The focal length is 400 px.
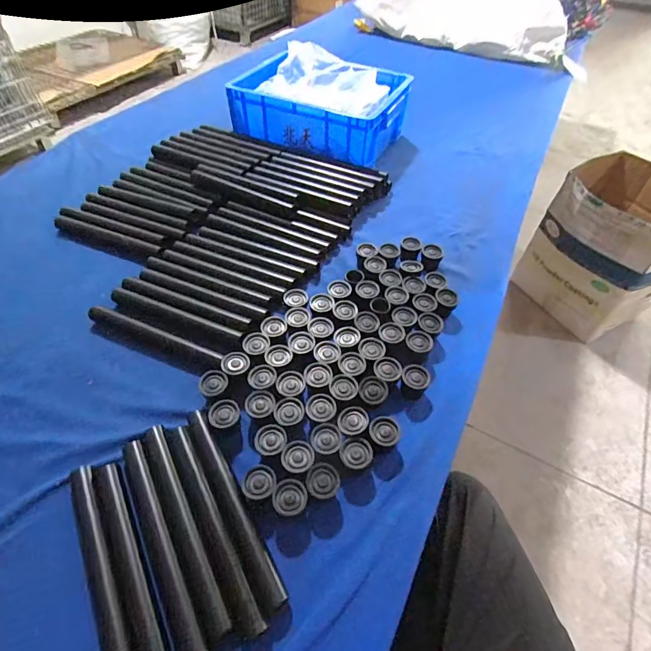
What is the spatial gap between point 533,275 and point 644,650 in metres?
1.06

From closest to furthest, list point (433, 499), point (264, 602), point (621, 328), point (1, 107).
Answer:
point (264, 602) < point (433, 499) < point (621, 328) < point (1, 107)

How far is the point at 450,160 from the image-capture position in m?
0.87

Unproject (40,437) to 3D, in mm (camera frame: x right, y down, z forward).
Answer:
(-339, 133, 476)

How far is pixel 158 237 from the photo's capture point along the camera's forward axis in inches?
26.28

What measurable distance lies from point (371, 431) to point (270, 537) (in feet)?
0.49

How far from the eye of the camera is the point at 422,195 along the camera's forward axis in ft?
2.60

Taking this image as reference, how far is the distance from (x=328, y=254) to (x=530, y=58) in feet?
3.43

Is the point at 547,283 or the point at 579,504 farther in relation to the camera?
the point at 547,283

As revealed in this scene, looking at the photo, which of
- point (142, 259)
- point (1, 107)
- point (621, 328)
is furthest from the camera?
point (1, 107)

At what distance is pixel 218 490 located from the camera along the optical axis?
0.42 metres

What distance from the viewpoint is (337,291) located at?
585 millimetres

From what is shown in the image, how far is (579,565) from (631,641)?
157mm

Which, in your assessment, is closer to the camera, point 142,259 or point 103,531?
point 103,531

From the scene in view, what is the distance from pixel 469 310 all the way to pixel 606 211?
0.84 m

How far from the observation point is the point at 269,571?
377 millimetres

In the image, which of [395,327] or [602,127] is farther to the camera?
[602,127]

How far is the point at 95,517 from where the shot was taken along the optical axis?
40.5cm

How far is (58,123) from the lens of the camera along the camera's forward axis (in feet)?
7.05

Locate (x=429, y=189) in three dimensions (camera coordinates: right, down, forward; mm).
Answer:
(210, -274, 808)

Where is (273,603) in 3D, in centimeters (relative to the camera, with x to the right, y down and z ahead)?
(-4.7, 25.2, 36.2)

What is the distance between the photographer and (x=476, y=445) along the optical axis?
1169mm

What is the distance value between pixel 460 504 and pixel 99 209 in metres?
0.76
